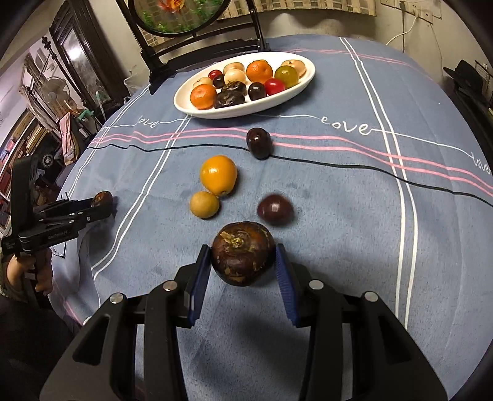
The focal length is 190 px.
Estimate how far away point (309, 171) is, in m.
0.181
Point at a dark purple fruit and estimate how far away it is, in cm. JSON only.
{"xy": [274, 209], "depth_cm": 14.6}
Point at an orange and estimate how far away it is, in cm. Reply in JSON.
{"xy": [218, 171], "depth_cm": 17.7}
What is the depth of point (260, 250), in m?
0.113
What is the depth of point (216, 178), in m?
0.177
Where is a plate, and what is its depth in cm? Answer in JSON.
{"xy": [274, 59], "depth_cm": 31.1}
